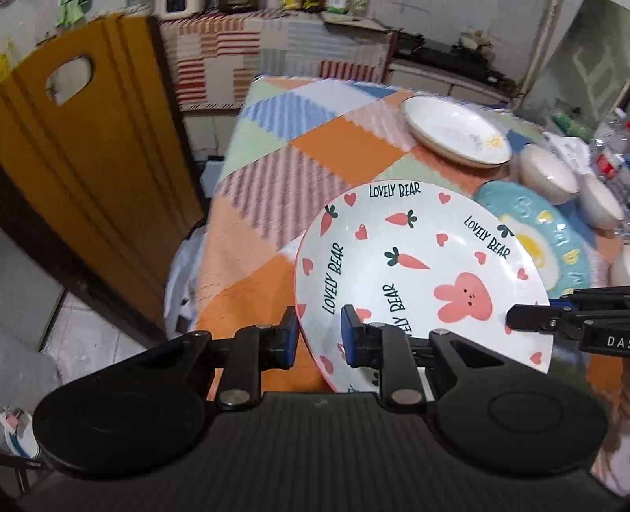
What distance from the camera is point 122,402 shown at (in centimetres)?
5.0

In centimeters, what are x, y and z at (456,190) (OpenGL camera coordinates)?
(18.5, 7.2, -36.1)

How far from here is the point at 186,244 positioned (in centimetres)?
59.7

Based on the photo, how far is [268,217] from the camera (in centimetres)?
29.3

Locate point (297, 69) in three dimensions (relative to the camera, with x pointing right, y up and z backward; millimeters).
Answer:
(-94, 766, -1131)

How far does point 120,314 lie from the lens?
1.073ft

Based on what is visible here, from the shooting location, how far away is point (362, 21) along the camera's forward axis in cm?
104.5

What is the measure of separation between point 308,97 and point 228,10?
3.564ft

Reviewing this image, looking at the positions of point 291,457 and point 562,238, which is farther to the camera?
point 562,238

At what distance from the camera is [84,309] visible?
91.3 cm

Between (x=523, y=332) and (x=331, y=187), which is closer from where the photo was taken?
(x=523, y=332)

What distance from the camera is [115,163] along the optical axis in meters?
0.346

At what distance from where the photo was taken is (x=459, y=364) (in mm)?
71

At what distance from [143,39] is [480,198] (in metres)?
0.551

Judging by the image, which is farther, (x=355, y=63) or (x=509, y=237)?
(x=355, y=63)

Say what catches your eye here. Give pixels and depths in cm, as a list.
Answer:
- rabbit plate (414, 276): 20.6 cm
- yellow board (91, 166): 29.3 cm
